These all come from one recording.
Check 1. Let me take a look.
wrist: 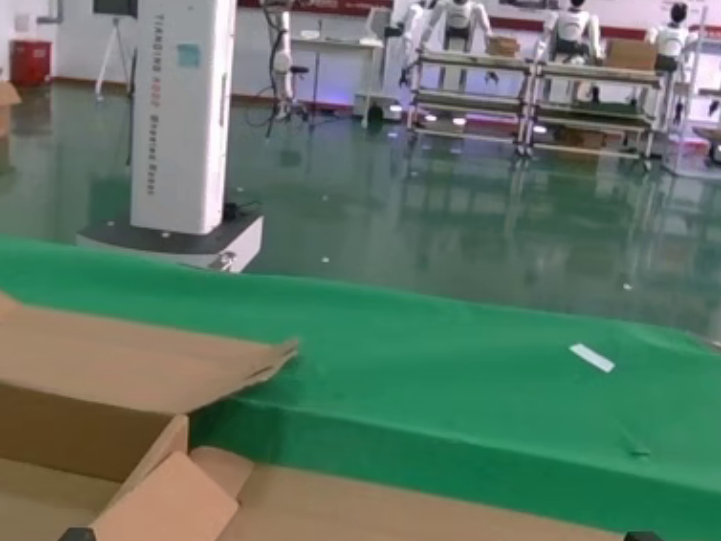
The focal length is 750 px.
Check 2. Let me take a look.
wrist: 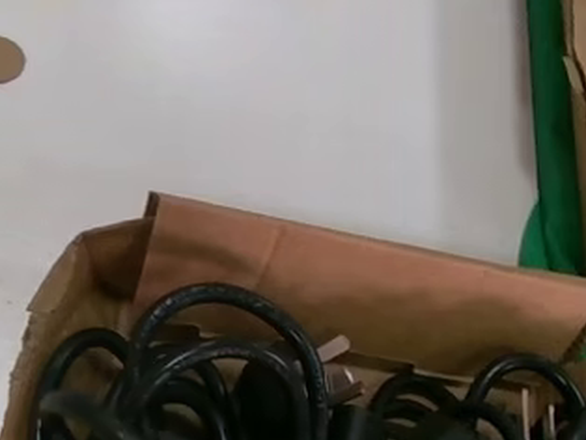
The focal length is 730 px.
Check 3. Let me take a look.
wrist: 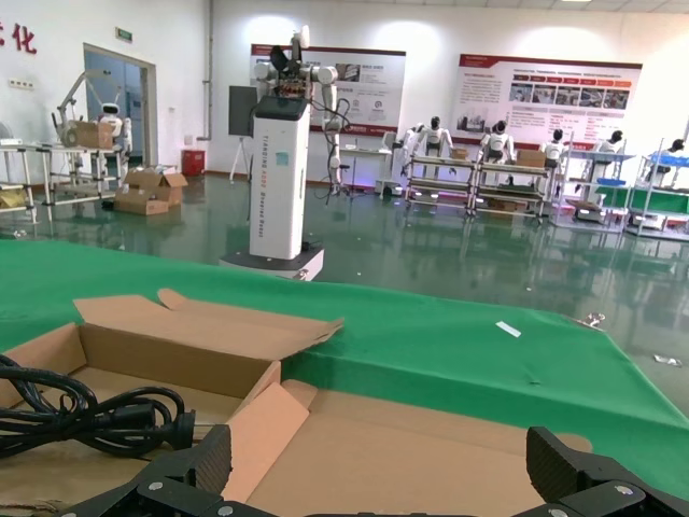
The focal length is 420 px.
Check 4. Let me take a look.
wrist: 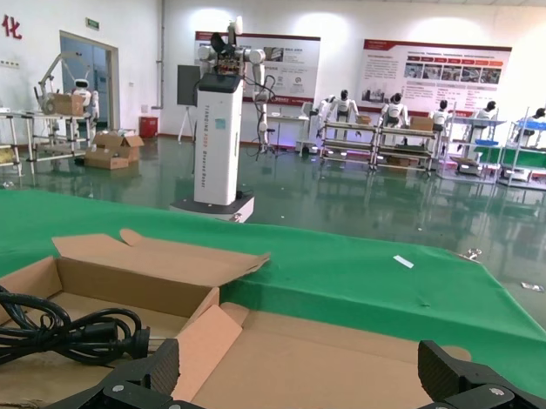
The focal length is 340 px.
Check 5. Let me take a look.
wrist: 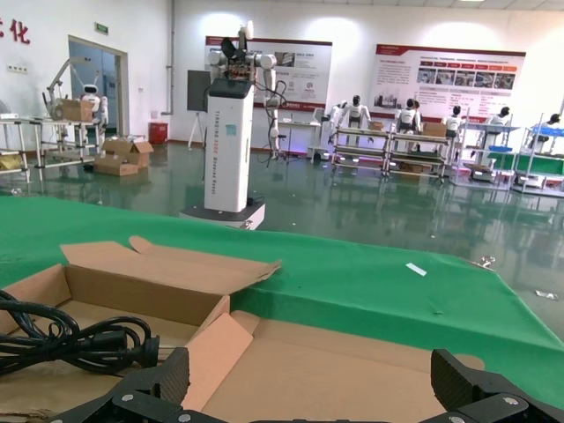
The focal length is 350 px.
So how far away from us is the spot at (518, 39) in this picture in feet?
18.1 feet
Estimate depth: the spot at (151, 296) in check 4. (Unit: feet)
1.5 feet
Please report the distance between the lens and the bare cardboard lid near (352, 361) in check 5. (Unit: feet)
1.3 feet
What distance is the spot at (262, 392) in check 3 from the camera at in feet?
1.3 feet
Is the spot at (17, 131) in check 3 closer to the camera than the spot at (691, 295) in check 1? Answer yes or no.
no
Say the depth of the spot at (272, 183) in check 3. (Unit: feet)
8.4 feet
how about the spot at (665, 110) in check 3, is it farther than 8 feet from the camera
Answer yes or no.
yes
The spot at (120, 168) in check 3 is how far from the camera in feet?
16.8 feet
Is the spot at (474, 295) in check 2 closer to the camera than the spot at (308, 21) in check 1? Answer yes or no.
yes
